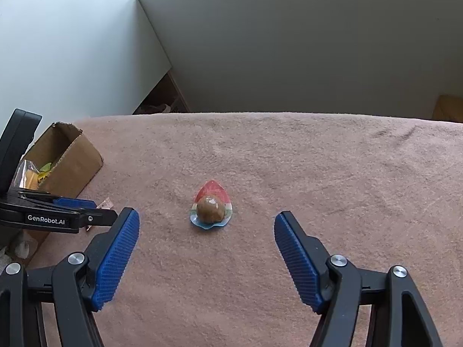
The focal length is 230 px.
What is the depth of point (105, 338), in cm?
15.0
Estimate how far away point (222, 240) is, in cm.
19.2
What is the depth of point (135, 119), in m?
0.384
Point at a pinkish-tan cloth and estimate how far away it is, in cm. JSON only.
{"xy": [205, 315], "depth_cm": 15.0}
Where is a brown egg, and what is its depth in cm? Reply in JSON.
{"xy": [210, 207], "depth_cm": 20.0}
